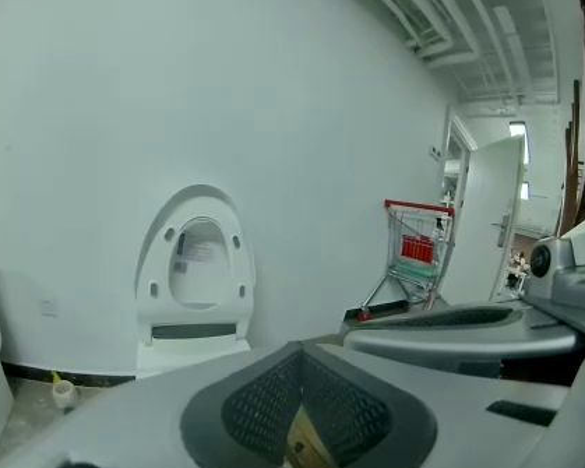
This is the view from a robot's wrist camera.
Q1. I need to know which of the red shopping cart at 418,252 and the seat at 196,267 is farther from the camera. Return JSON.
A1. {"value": "red shopping cart"}

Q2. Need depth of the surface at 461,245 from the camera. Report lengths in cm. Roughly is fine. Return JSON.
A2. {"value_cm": 217}

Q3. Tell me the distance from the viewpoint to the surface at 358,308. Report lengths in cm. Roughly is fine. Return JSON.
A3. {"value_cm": 147}

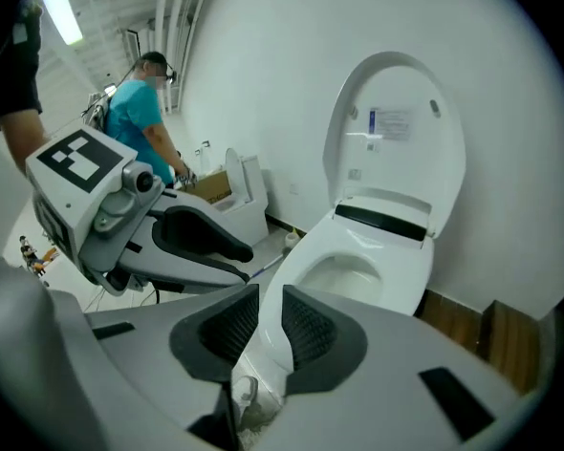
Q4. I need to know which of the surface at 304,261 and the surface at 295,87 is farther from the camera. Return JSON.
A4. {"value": "surface at 295,87"}

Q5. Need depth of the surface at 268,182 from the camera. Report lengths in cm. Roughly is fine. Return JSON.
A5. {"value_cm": 125}

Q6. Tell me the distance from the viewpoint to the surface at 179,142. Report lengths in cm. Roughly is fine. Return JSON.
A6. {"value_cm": 314}

